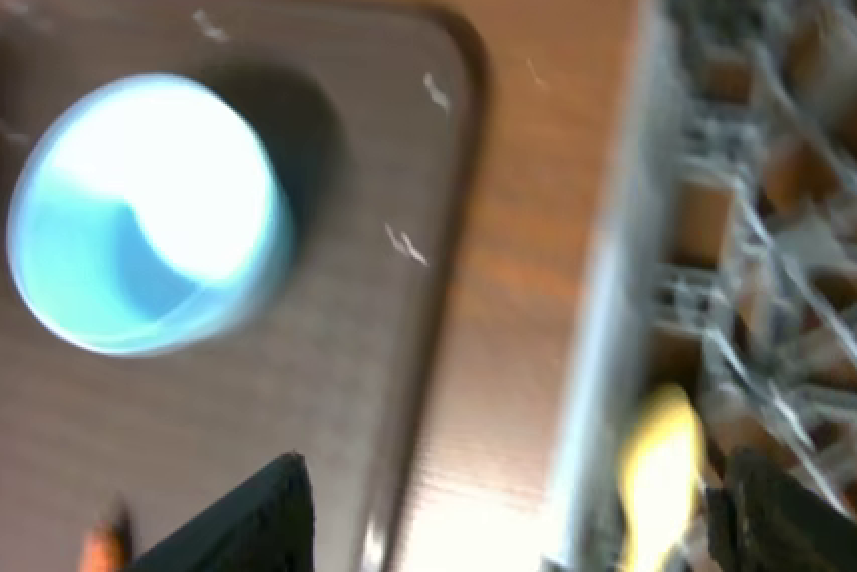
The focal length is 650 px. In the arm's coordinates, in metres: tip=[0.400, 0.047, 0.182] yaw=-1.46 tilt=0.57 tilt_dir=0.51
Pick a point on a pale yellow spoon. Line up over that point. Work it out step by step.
Pale yellow spoon: at (663, 450)
Spot straight below the gripper: (583, 422)
Error right in the picture ≈ 0.020 m
Error up in the picture ≈ -0.016 m
Picture right, in the arm's axes = (cos(yaw), sin(yaw)) = (cos(-1.46), sin(-1.46)) = (0.111, -0.994)
Picture up, in the arm's axes = (-sin(yaw), cos(yaw)) = (0.994, 0.111)
Move = error right × picture right + error up × picture up = 0.020 × (0.111, -0.994) + (-0.016) × (0.994, 0.111) = (-0.014, -0.022) m
Goal = tip + move = (0.400, 0.047) + (-0.014, -0.022) = (0.386, 0.025) m
Length of the move = √((-0.014)² + (-0.022)²) = 0.026 m
Lined up already (within 0.02 m)? 0.026 ≥ 0.02, so no
